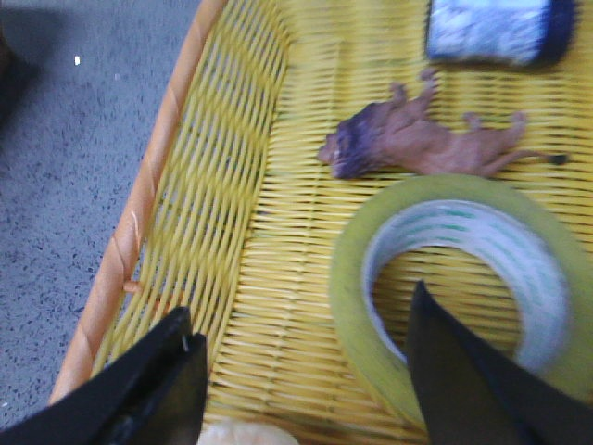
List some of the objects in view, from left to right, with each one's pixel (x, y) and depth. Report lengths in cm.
yellow wicker basket: [231, 215]; 26.7 cm
brown toy lion: [398, 131]; 25.5 cm
blue battery: [513, 32]; 26.0 cm
tape roll: [546, 270]; 19.7 cm

